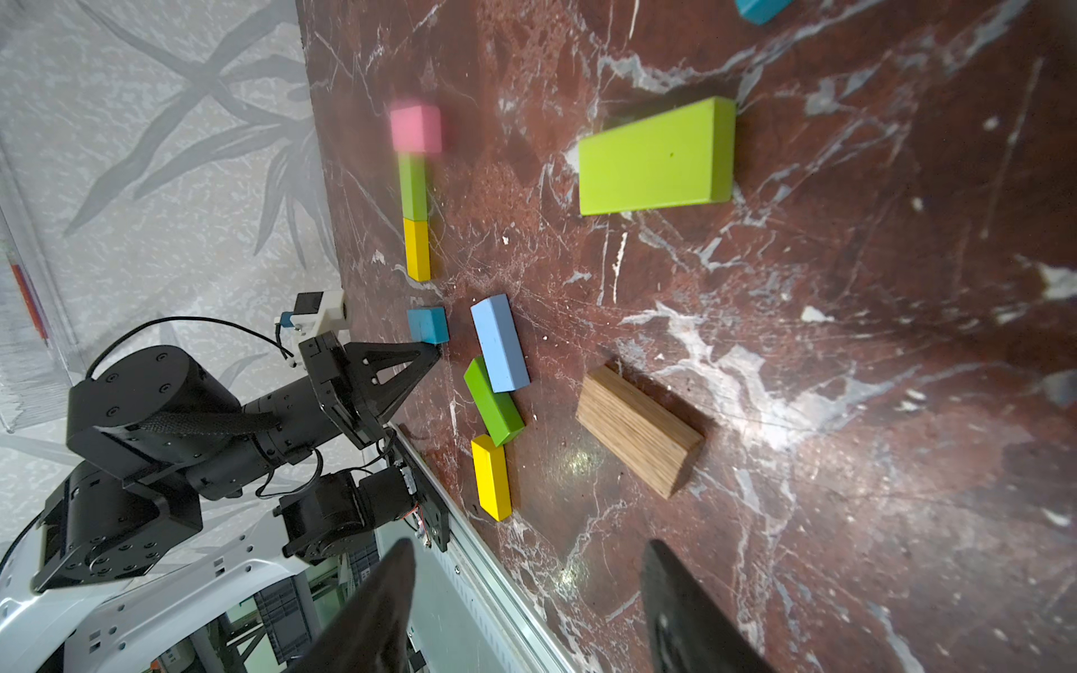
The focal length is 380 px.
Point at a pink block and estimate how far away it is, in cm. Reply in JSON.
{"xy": [417, 122], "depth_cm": 27.7}
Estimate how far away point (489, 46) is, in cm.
22.0
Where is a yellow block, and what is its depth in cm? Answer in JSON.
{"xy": [488, 454], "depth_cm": 30.4}
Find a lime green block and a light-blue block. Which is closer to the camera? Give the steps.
Lime green block: at (659, 162), depth ≈ 13.8 cm
Light-blue block: at (491, 314), depth ≈ 25.3 cm
Compare the depths: 13.8 < 25.3
Answer: lime green block
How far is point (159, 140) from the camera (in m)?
0.507
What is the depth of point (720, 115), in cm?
12.2
